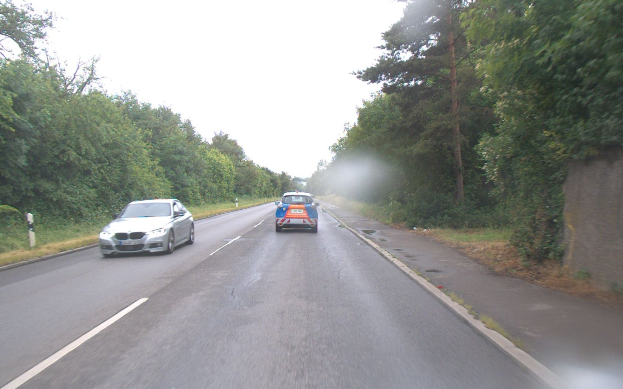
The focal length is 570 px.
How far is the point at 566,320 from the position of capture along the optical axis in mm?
6459

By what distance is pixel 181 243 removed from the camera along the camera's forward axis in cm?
1596

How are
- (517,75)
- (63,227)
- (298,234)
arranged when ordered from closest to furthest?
(517,75), (298,234), (63,227)

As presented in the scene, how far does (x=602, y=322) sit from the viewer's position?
6.27 m

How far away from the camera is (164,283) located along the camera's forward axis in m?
9.64

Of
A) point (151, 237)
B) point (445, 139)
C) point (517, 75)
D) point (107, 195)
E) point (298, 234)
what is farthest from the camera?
point (107, 195)

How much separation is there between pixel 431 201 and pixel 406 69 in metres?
4.95

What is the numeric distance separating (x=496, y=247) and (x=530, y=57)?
5701 millimetres

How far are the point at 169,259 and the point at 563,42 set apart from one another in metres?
9.75

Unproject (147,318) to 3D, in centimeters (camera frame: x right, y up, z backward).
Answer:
(-201, -145, -699)

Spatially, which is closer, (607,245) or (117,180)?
(607,245)

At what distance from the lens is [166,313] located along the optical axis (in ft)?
23.9

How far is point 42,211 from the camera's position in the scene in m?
23.8

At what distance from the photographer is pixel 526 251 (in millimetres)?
10271

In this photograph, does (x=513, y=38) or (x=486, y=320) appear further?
(x=513, y=38)

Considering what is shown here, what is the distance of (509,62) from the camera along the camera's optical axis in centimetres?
1005

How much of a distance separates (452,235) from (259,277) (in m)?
8.69

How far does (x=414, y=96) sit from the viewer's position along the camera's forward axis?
23.2 metres

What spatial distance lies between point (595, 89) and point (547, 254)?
300 centimetres

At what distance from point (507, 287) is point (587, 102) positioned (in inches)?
112

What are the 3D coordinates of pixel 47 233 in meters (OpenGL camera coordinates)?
(-9.77, -1.39, -21.15)

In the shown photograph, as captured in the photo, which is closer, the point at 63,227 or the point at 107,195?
the point at 63,227

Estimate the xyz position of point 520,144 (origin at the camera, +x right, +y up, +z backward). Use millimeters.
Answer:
(3854, 876, -10407)
